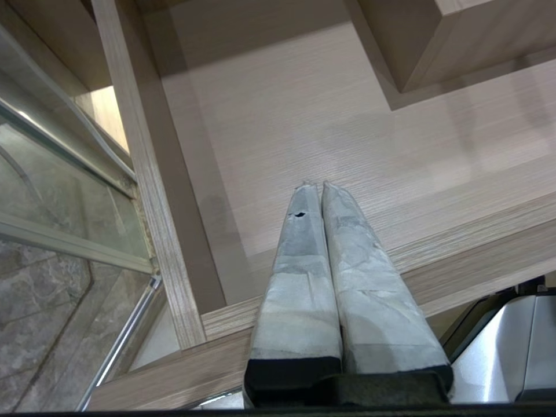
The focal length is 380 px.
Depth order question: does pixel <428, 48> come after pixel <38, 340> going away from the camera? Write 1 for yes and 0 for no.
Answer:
0
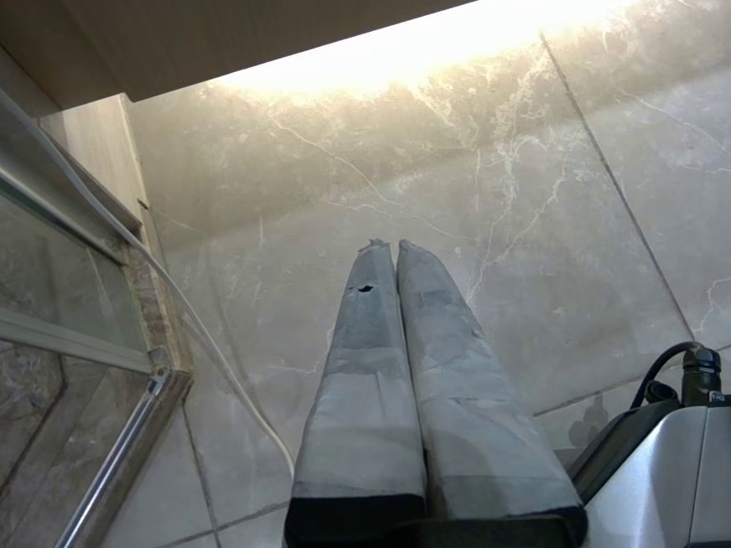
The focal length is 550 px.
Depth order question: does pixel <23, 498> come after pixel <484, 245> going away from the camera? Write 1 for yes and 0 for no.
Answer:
0
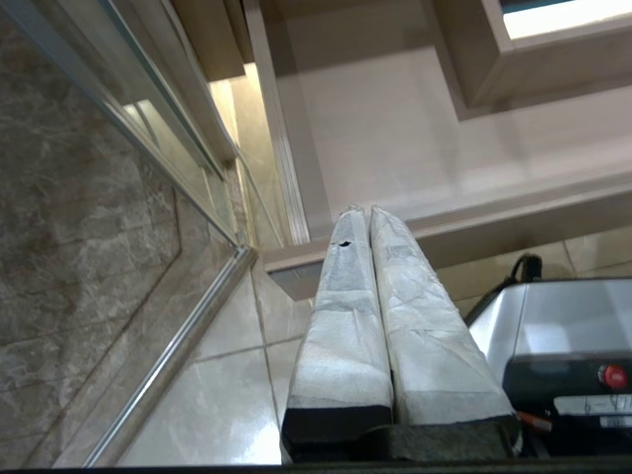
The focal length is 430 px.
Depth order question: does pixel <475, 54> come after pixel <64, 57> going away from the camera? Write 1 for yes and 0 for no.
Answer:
1
